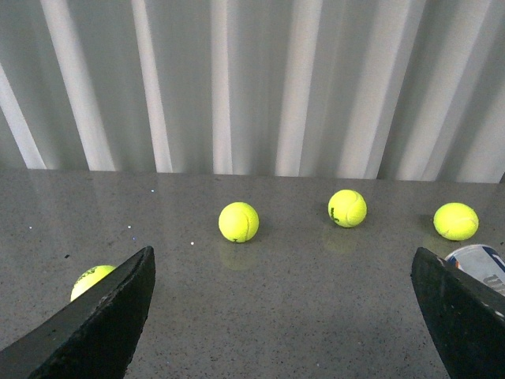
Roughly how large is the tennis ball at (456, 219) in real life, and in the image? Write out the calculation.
Actual size ≈ 6.5 cm
Endpoints: (456, 203), (456, 240)
Apparent size = 240 − 203 = 37 px
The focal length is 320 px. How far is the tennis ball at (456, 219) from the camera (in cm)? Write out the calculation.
Distance from the camera = focal length × actual size ÷ apparent size = 320 × 6.5 ÷ 37 = 56.2 cm
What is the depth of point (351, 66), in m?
0.633
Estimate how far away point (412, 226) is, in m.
0.599
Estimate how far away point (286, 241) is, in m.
0.544
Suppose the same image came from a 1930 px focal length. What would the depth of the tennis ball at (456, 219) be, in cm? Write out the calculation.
Distance from the camera = focal length × actual size ÷ apparent size = 1930 × 6.5 ÷ 37 = 339.1 cm
